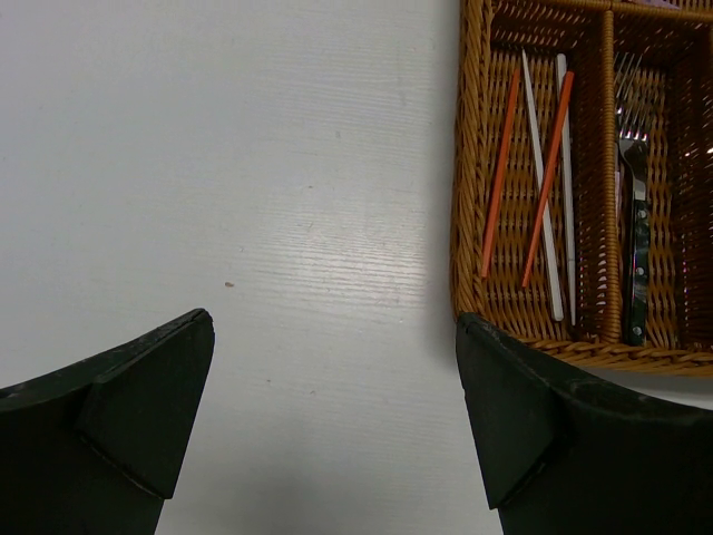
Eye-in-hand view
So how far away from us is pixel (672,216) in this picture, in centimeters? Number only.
35.2
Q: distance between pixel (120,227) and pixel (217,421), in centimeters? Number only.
17.0
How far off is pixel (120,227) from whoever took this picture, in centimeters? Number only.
34.6
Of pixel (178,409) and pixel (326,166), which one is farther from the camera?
pixel (326,166)
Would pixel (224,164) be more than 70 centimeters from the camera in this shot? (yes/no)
No
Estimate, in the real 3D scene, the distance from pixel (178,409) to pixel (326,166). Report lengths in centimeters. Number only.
27.1
